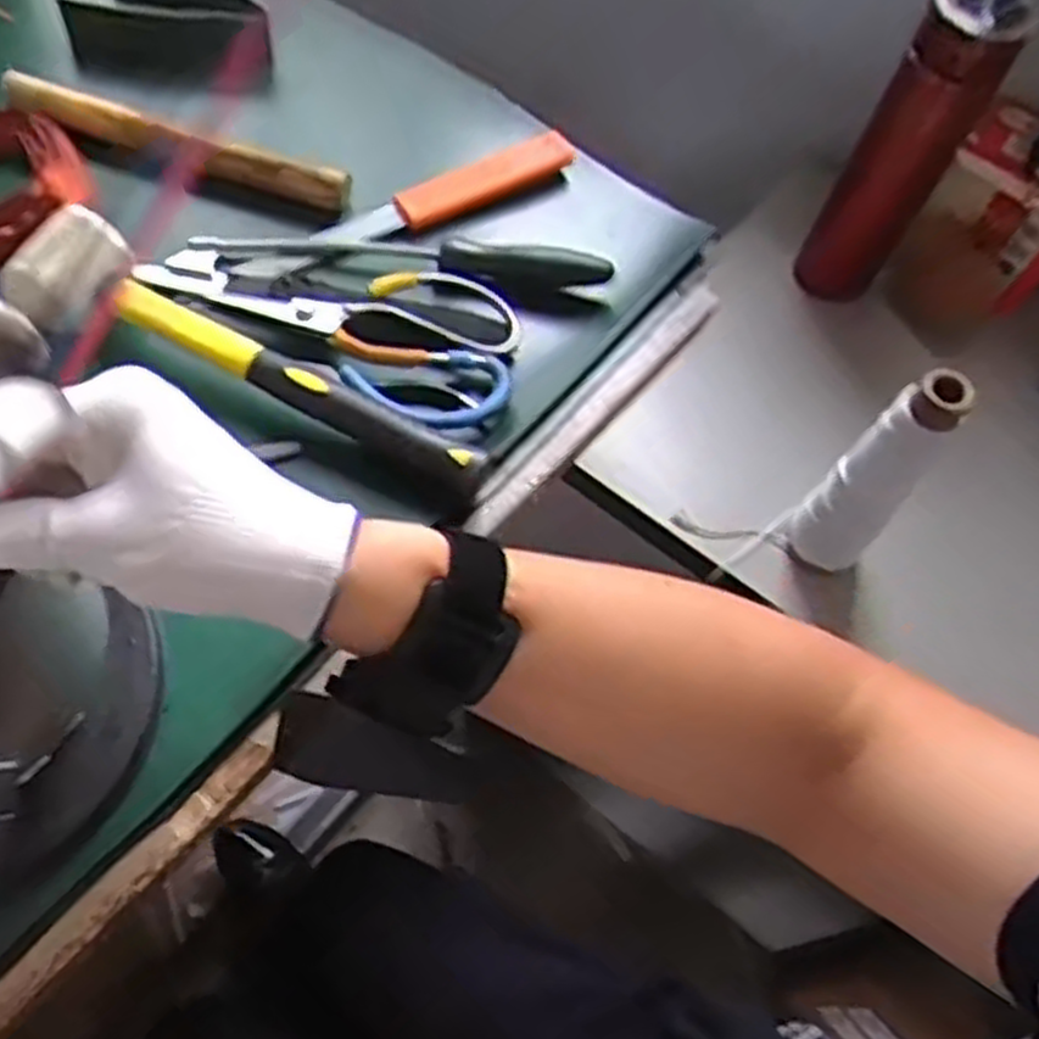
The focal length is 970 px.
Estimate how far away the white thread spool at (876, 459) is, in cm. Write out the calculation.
Edge pixels: (966, 376), (801, 563)
Real size: about 16.4 cm
Size in the image = sqrt((966 - 801)^2 + (563 - 376)^2) = 249 px
Distance from the camera = focal length * real size / size in the image = 970 * 16.4 / 249 = 63.9 cm
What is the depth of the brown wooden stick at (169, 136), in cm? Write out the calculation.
Edge pixels: (3, 91), (349, 196)
Real size: about 22.6 cm
Size in the image = sqrt((349 - 3)^2 + (196 - 91)^2) = 362 px
Distance from the camera = focal length * real size / size in the image = 970 * 22.6 / 362 = 60.6 cm
